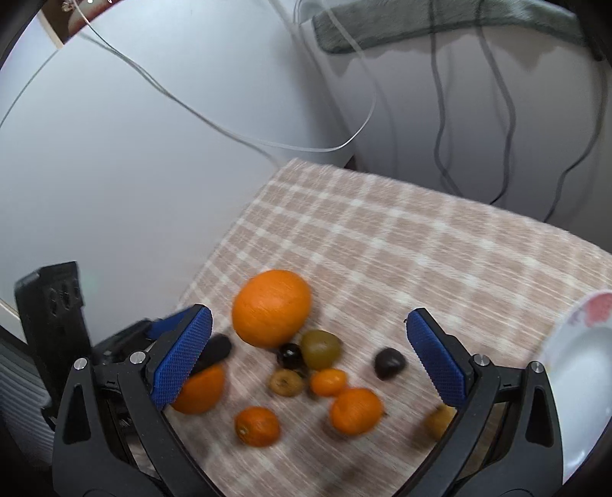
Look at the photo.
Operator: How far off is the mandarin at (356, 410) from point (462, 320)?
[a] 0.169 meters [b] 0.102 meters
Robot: [b] 0.102 meters
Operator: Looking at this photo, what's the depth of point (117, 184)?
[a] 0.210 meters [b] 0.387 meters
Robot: [a] 0.210 meters
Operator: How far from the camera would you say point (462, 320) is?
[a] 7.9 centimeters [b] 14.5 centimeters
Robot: [b] 14.5 centimeters
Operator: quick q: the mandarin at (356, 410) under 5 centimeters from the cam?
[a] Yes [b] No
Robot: [b] No
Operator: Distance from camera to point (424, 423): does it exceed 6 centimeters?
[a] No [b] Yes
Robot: [b] Yes
